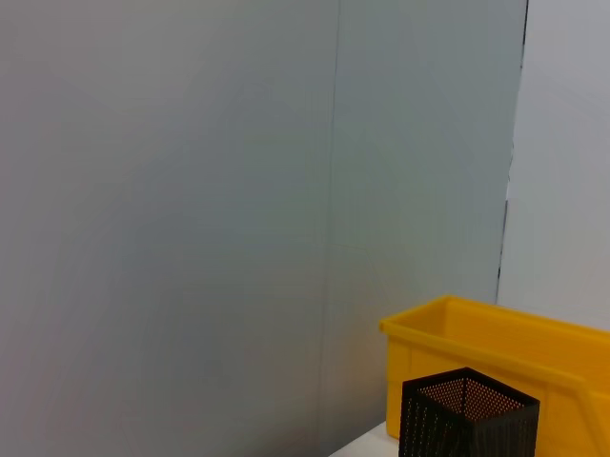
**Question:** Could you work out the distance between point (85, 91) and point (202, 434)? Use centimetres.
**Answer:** 28.9 cm.

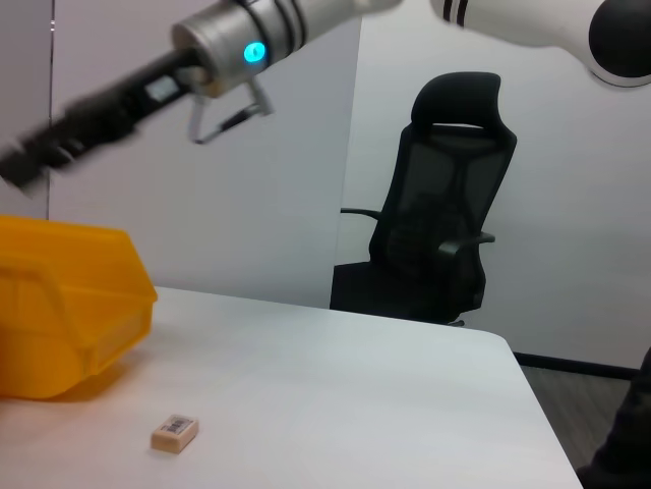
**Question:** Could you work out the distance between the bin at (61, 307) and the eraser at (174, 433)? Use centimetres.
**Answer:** 12.4 cm.

